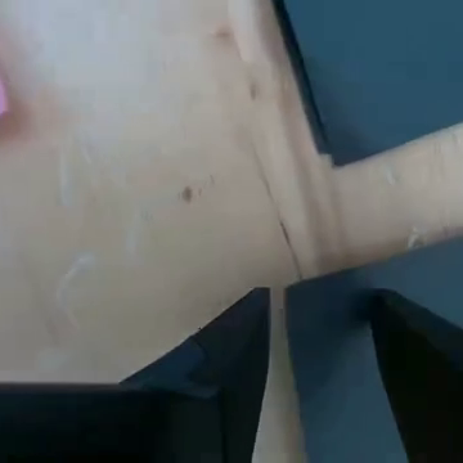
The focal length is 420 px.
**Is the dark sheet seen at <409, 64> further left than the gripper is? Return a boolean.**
False

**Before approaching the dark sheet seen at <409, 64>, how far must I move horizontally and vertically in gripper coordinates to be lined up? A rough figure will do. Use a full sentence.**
The sideways and vertical offset from the gripper's axis to the dark sheet seen at <409, 64> is 0.03 m to the right and 0.06 m up.

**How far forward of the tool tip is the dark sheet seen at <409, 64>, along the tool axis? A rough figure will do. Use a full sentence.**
Along the tool axis, the dark sheet seen at <409, 64> sits beyond the tool tip by 0.03 m.

